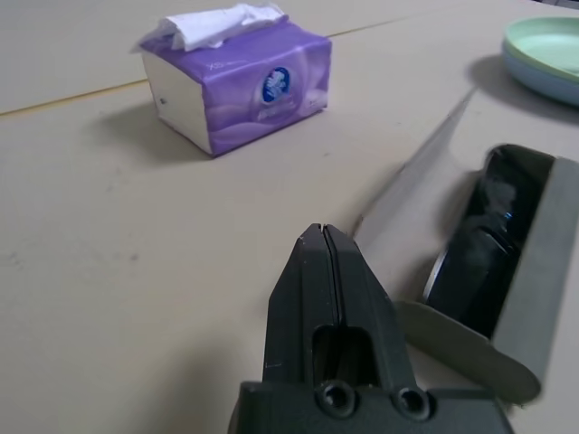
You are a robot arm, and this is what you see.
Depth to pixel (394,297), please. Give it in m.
Depth: 0.171 m.
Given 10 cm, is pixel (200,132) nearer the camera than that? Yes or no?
No
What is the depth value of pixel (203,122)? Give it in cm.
Estimated at 23.9 cm.
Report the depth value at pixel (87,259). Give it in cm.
Roughly 19.3 cm from the viewpoint.
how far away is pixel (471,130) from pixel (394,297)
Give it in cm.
I'd say 18.5 cm.
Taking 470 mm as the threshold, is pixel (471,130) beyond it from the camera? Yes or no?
No
